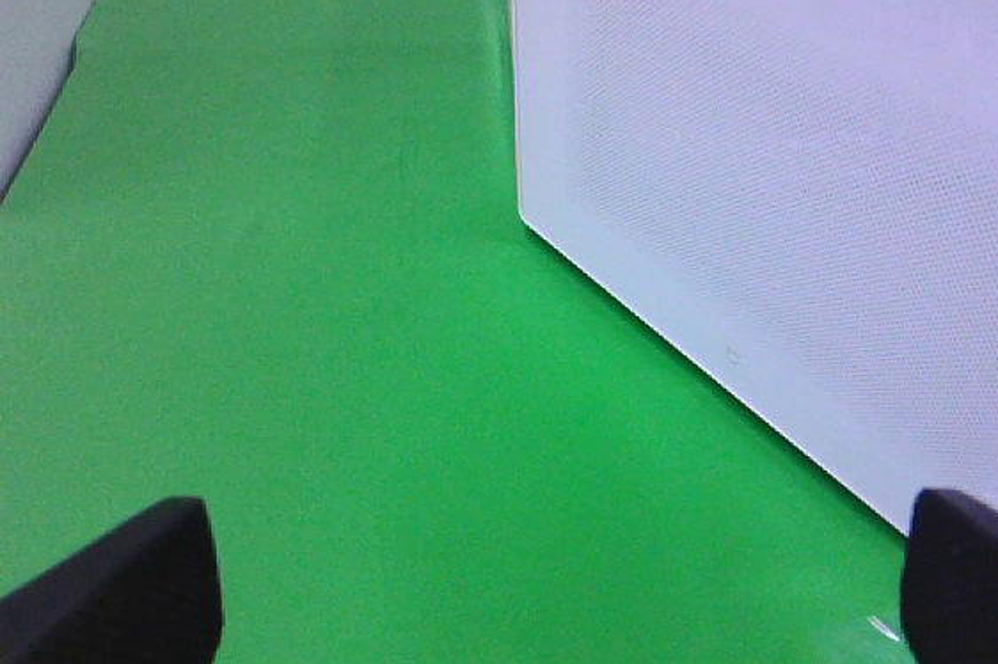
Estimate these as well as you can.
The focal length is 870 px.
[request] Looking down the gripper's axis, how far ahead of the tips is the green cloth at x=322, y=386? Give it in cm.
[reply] 33.2 cm ahead.
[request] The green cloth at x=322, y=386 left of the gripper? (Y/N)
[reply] Y.
